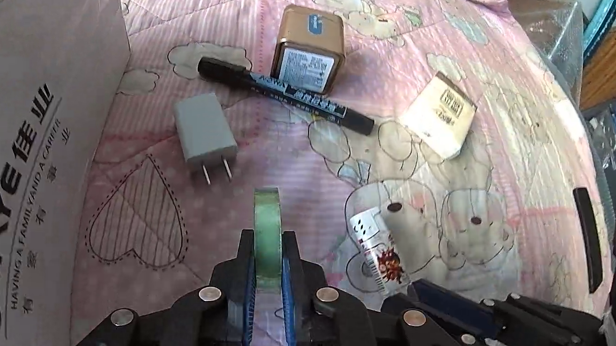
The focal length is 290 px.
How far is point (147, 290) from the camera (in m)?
0.13
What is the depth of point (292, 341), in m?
0.07
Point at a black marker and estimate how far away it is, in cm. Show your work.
Pixel: (211, 69)
Edge pixels: (198, 63), (374, 126)
Size in pixels = sqrt((374 - 198)^2 + (126 - 63)^2) = 187 px
True size ≈ 13.5 cm
Depth = focal length * true size / size in pixels = 290 * 13.5 / 187 = 20.9 cm
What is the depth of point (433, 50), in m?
0.28
